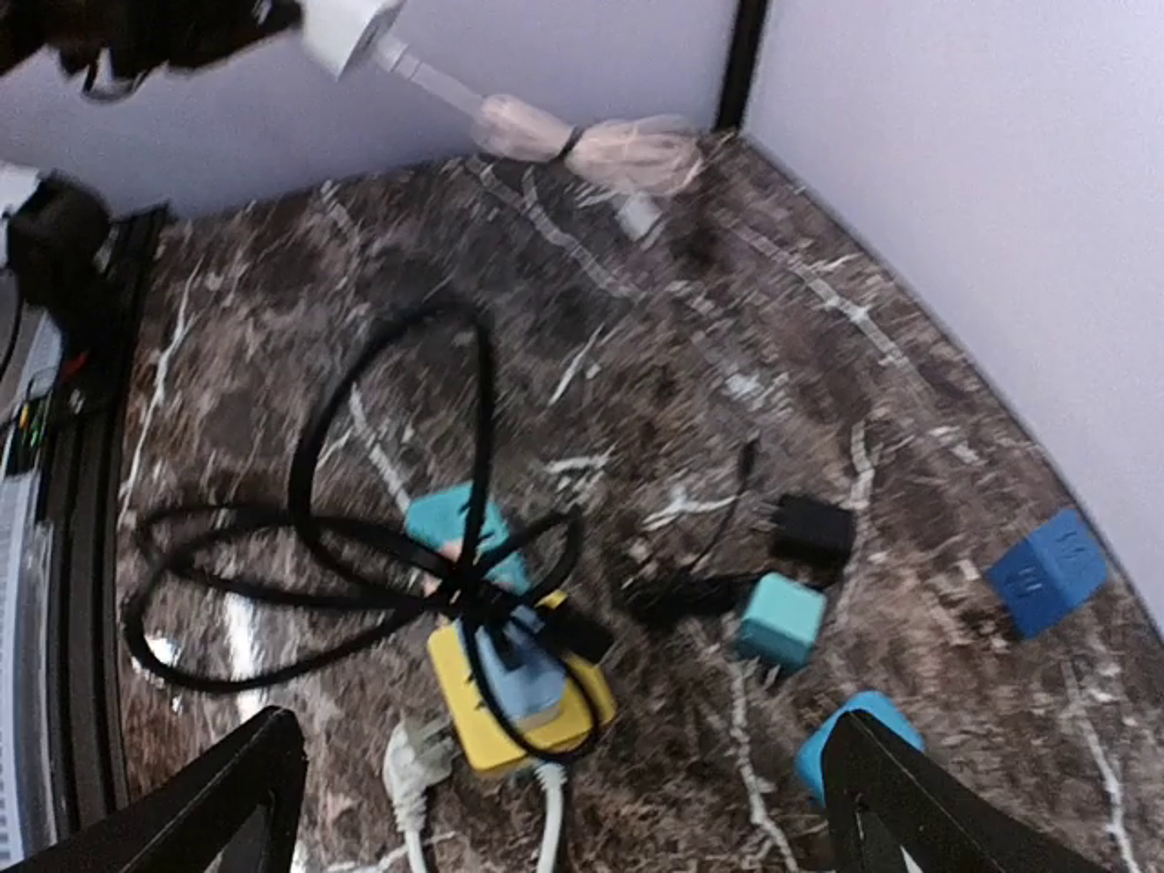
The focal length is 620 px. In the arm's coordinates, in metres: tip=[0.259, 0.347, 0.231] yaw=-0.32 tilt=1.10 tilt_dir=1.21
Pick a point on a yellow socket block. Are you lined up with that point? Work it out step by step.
Yellow socket block: at (491, 753)
Going straight down, the gripper lands at: (536, 816)
Error right in the image: about -0.019 m
Error up in the image: about 0.020 m
Image right, in the arm's axes = (cos(yaw), sin(yaw)) = (cos(-0.32), sin(-0.32)) = (0.949, -0.315)
Image up, in the arm's axes = (-sin(yaw), cos(yaw)) = (0.315, 0.949)
Move = error right * image right + error up * image up = -0.019 * (0.949, -0.315) + 0.020 * (0.315, 0.949) = (-0.012, 0.025) m
Target = tip + move = (0.259, 0.347) + (-0.012, 0.025) = (0.247, 0.372) m
Length of the move = sqrt((-0.012)^2 + 0.025^2) = 0.028 m
Lined up (within 0.02 m)? 0.028 >= 0.02, so no
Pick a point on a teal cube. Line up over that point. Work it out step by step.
Teal cube: at (786, 610)
Going straight down, the gripper lands at: (536, 816)
Error right in the image: about 0.134 m
Error up in the image: about 0.102 m
Image right, in the arm's axes = (cos(yaw), sin(yaw)) = (cos(-0.32), sin(-0.32)) = (0.949, -0.315)
Image up, in the arm's axes = (-sin(yaw), cos(yaw)) = (0.315, 0.949)
Move = error right * image right + error up * image up = 0.134 * (0.949, -0.315) + 0.102 * (0.315, 0.949) = (0.159, 0.055) m
Target = tip + move = (0.259, 0.347) + (0.159, 0.055) = (0.418, 0.402) m
Length of the move = sqrt(0.159^2 + 0.055^2) = 0.168 m
Lined up already (within 0.02 m)? 0.168 >= 0.02, so no
